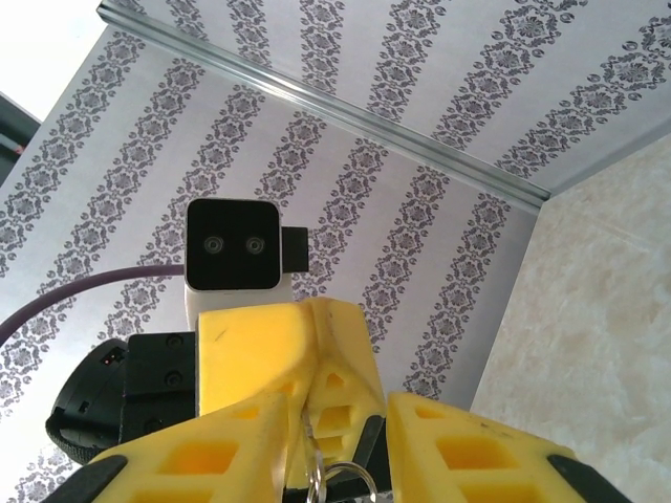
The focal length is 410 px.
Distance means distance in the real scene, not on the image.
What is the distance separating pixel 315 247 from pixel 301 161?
6.87 inches

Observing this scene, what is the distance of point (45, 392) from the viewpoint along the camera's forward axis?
0.71 m

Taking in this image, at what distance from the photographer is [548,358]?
0.53 metres

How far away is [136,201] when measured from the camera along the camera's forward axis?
78.2 centimetres

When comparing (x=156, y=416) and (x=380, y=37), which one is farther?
(x=380, y=37)

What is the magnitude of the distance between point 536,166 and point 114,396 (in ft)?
2.45

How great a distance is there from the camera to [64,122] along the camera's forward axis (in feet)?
2.62

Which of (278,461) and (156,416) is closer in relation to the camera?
(278,461)

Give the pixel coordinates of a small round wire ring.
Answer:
(341, 485)

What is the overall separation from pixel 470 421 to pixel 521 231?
80.9 cm

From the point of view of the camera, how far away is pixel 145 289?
75.4 cm

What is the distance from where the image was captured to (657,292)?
39.8cm

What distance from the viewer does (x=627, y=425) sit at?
1.202 feet

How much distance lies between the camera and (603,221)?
0.54 meters

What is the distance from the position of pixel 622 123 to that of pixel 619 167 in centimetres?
6.0

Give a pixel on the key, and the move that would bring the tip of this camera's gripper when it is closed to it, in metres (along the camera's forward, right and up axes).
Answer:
(311,461), offset (0.022, -0.007, -0.023)

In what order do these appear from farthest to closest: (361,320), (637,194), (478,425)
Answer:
1. (637,194)
2. (361,320)
3. (478,425)

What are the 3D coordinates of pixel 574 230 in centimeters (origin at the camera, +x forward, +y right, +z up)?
(60.7, 35.3, 3.8)

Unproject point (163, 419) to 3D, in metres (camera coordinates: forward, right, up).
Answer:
(0.149, -0.063, -0.060)
